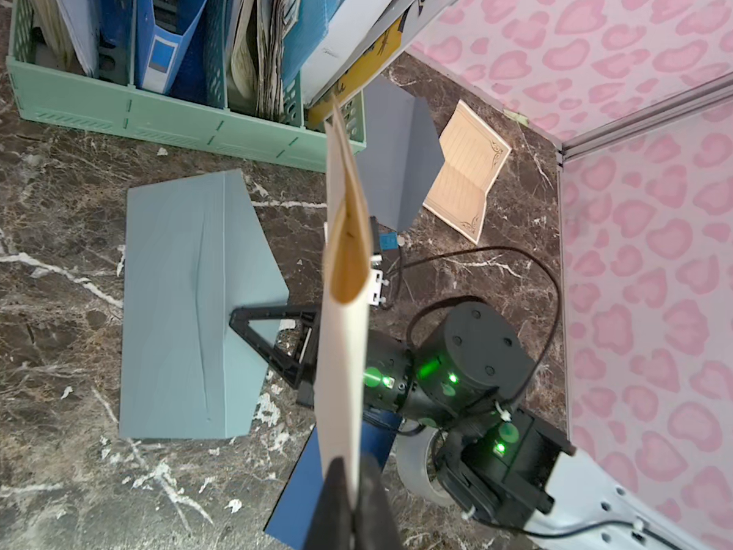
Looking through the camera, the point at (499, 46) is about six hundred seventy-one millimetres away.
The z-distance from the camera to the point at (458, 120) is six hundred sixty-five millimetres.
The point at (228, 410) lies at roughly three hundred fifty-two millimetres from the camera.
